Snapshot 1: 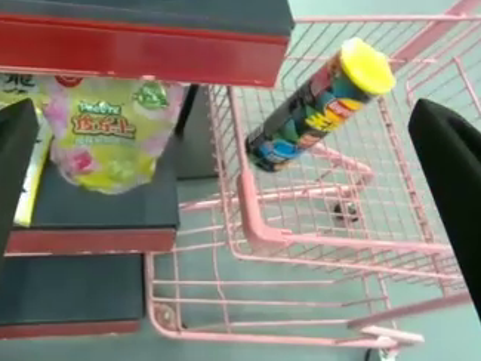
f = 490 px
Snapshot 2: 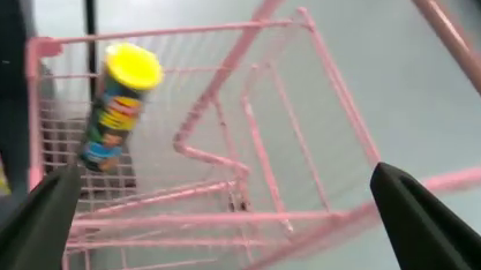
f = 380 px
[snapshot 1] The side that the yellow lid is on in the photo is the right.
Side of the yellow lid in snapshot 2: left.
